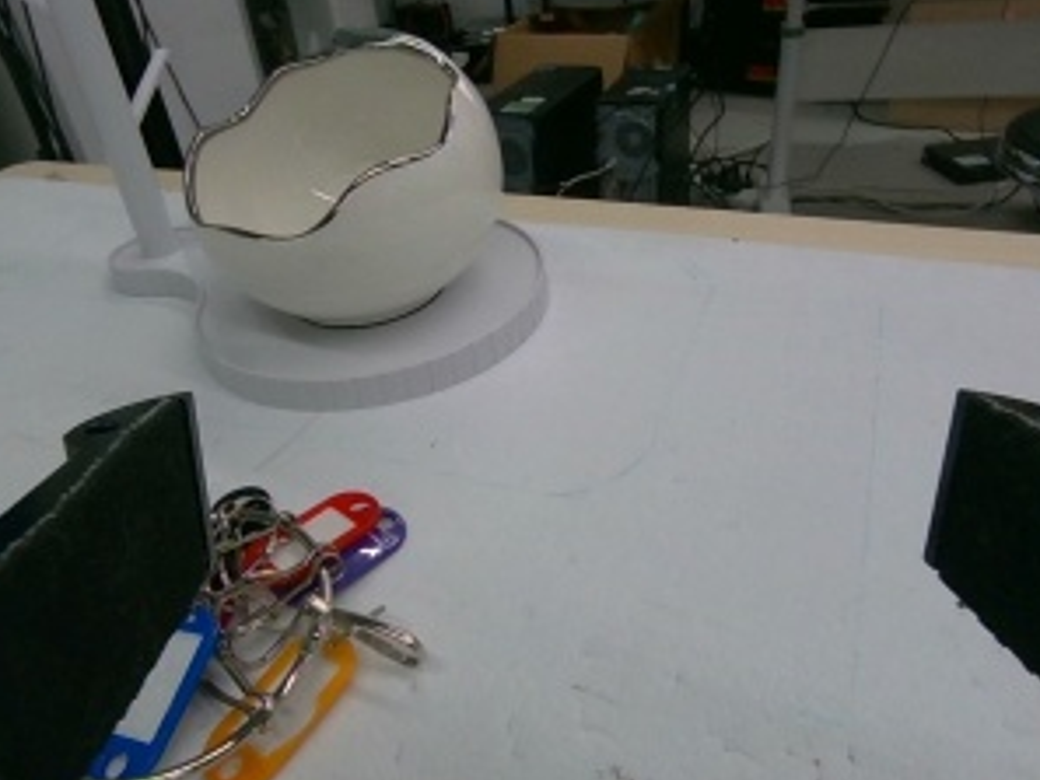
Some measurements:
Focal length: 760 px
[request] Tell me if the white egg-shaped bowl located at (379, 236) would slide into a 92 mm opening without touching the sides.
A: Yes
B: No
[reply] B
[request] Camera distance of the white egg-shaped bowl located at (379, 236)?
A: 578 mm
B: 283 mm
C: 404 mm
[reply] B
